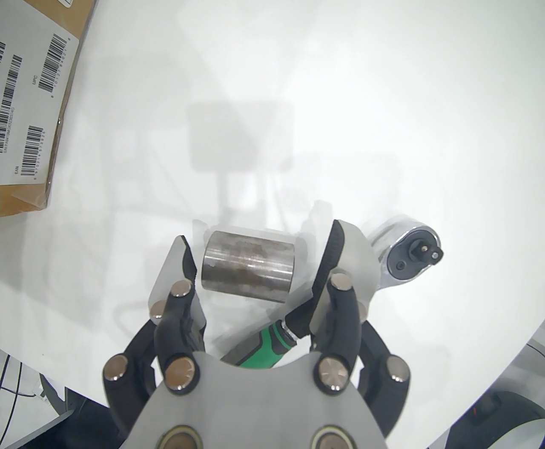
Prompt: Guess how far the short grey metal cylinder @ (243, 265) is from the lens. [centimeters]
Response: 12 cm from the camera.

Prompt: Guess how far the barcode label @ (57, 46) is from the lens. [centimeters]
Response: 10 cm from the camera.

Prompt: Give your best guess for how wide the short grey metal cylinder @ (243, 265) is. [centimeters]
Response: 3 cm wide.

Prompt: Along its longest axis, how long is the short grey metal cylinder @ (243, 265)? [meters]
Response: I'd say 0.05 m.

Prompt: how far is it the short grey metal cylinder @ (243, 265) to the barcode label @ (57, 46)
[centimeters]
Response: I'd say 17 cm.

